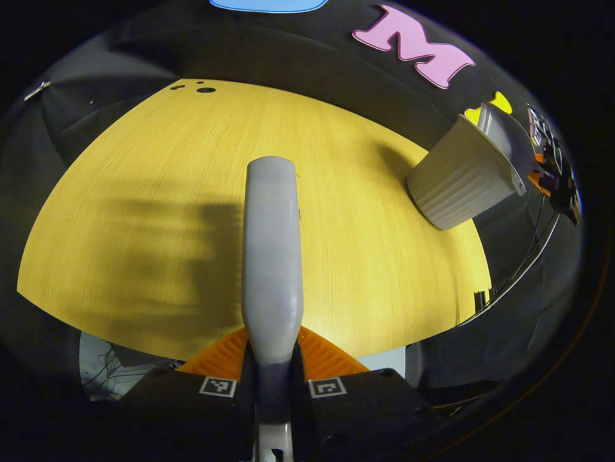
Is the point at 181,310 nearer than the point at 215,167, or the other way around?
the point at 181,310

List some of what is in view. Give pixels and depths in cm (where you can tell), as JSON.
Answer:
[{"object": "yellow desktop", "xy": [153, 212], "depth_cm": 19.3}, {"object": "dustpan", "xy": [508, 138]}, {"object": "grey broom handle", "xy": [270, 250], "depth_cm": 11.3}, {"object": "bin", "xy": [461, 183]}]

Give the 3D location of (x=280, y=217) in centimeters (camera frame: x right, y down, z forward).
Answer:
(-1.6, -1.0, 12.3)

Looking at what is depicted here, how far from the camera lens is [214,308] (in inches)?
6.84

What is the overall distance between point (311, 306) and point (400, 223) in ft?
0.810

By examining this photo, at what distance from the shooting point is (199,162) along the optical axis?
0.255m

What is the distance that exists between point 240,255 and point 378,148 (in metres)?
0.484

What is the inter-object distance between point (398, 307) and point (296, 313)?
0.751 feet

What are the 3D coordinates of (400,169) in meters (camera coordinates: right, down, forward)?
(0.249, -0.179, 0.480)

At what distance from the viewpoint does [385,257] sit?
30.2cm

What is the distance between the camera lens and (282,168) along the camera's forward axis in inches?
5.44

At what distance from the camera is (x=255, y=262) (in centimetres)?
10.9

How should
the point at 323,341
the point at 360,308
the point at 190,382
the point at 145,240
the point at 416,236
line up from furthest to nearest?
1. the point at 416,236
2. the point at 360,308
3. the point at 145,240
4. the point at 323,341
5. the point at 190,382

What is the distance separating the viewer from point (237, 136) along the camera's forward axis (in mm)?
314

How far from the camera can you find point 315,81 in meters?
0.478

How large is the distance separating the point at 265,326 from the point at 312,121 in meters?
0.500

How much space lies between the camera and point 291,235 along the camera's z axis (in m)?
0.121

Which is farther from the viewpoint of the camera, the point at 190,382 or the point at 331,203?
the point at 331,203
